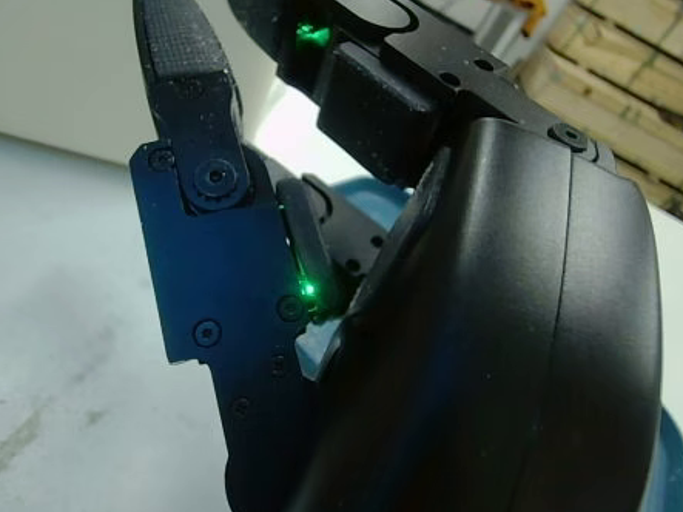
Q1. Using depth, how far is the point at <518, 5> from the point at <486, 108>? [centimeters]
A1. 343.8 centimeters

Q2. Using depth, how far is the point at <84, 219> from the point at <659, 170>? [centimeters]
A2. 337.6 centimeters

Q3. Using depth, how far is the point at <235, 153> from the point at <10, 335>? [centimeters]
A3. 12.5 centimeters

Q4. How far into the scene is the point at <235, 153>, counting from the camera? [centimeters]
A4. 7.7 centimeters

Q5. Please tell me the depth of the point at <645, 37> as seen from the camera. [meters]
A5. 2.855 meters

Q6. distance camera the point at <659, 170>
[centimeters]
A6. 283.4 centimeters

